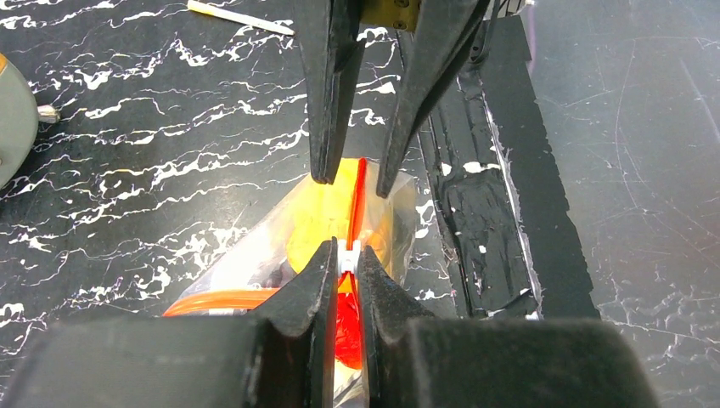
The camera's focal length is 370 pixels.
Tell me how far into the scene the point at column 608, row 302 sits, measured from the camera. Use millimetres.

Maybe 349 millimeters.

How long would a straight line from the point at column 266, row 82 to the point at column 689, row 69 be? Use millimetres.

Around 479 millimeters.

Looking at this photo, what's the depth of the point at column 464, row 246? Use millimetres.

I'd say 383 millimeters.

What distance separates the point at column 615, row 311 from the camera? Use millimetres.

I'd estimate 346 millimeters.

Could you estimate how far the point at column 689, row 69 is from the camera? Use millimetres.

About 393 millimeters.

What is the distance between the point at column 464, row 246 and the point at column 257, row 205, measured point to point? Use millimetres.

Approximately 233 millimeters.

